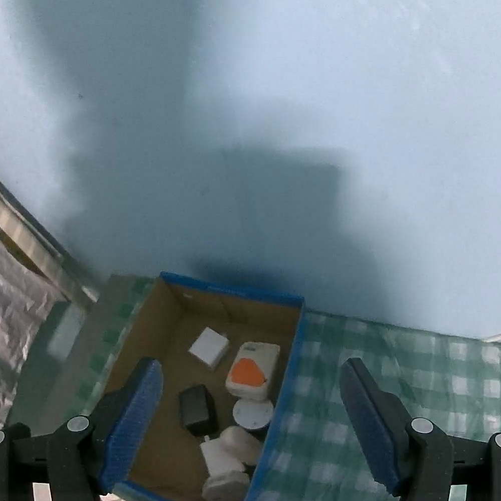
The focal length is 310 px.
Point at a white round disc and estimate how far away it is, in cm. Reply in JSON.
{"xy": [252, 415], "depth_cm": 39.9}
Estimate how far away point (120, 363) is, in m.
0.399
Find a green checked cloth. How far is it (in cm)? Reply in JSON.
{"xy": [425, 401], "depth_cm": 39.5}
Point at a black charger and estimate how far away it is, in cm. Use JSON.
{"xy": [197, 407], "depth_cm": 40.0}
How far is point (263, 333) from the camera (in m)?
0.503
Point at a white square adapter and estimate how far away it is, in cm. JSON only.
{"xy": [209, 349], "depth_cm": 47.4}
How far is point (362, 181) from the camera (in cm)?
28.3
